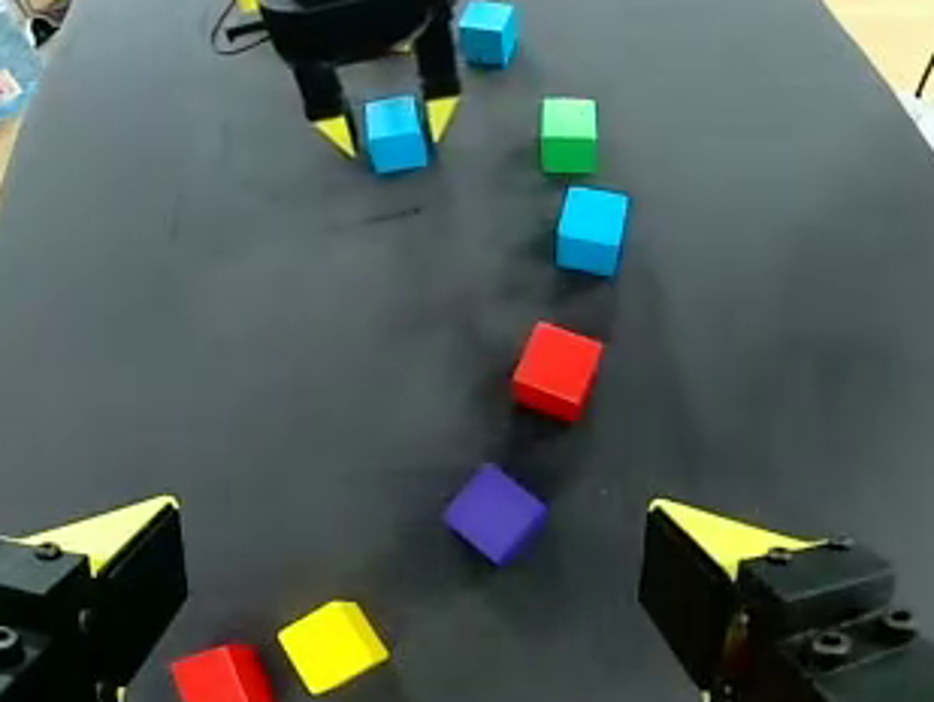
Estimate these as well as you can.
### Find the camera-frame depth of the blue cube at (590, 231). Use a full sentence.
The depth at the blue cube at (590, 231) is 0.293 metres.

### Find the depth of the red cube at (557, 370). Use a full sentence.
The depth at the red cube at (557, 370) is 0.262 metres.

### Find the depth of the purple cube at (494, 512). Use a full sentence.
The depth at the purple cube at (494, 512) is 0.236 metres.

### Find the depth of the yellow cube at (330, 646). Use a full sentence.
The depth at the yellow cube at (330, 646) is 0.219 metres.

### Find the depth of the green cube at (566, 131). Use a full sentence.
The depth at the green cube at (566, 131) is 0.327 metres.

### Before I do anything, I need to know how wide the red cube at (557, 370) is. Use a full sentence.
The red cube at (557, 370) has a width of 0.035 metres.

